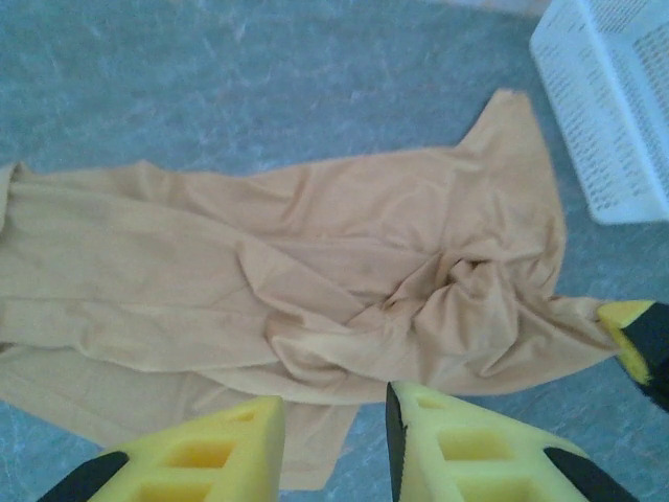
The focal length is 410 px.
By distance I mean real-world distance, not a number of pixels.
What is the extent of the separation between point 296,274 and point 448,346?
0.513ft

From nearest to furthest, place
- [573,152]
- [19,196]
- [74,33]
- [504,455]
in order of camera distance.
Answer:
1. [504,455]
2. [19,196]
3. [74,33]
4. [573,152]

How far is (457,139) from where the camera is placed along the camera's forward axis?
487mm

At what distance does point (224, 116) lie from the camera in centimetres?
40.4

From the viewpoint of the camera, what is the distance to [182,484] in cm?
5.7

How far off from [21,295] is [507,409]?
17.82 inches

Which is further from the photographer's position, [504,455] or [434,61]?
[434,61]

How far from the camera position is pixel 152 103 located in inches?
15.18

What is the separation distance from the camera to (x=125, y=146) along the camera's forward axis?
14.49 inches

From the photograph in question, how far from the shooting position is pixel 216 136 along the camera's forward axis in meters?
0.397

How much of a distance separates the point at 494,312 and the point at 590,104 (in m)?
0.285

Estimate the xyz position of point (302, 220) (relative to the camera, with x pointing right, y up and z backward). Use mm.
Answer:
(-26, 31, -402)

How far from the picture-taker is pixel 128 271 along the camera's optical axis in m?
0.343

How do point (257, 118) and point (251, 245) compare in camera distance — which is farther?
point (257, 118)

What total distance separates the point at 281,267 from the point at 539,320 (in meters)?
0.268

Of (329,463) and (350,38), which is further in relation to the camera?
(350,38)

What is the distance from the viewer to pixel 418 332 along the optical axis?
1.281ft

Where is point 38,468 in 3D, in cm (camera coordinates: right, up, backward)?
(-21.0, -15.5, -29.3)

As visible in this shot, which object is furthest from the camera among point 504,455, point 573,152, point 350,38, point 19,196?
point 573,152

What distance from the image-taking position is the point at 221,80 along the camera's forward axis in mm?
413

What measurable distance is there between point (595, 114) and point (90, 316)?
1.842 feet

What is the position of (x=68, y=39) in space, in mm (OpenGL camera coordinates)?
(-241, 197, -376)

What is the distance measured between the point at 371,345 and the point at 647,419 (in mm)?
358
